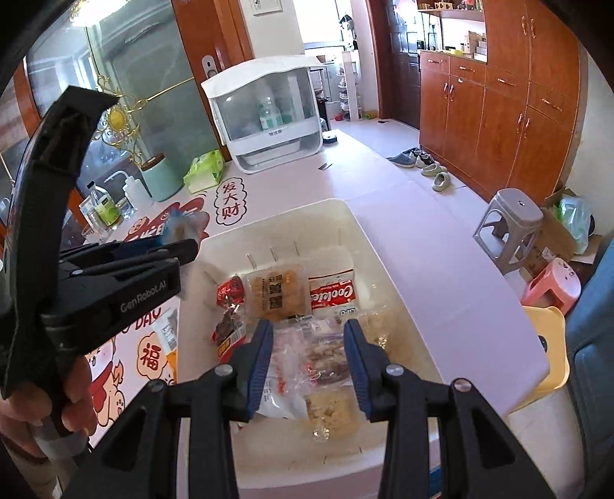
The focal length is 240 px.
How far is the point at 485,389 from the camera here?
19.8 cm

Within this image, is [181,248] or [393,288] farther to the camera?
[393,288]

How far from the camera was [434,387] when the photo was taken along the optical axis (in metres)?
0.07

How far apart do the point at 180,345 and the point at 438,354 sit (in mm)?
305

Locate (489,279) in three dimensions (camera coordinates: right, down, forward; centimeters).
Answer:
(28.5, 2.4, 28.8)

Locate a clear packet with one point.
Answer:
(307, 365)

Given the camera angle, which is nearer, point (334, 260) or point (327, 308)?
point (327, 308)

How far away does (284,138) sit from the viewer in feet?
1.73

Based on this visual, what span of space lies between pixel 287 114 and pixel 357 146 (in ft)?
0.74

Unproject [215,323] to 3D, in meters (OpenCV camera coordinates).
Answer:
(-0.137, 0.087, 0.321)

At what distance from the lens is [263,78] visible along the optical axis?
16.53 inches

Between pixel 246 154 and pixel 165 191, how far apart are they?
0.30m

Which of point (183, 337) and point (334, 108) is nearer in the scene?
point (183, 337)

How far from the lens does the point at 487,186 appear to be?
130.3 centimetres

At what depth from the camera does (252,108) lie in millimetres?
474

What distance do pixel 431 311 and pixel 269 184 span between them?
45.2cm

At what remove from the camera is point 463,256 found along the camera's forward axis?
0.33 m

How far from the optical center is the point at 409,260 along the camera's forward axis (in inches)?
13.45
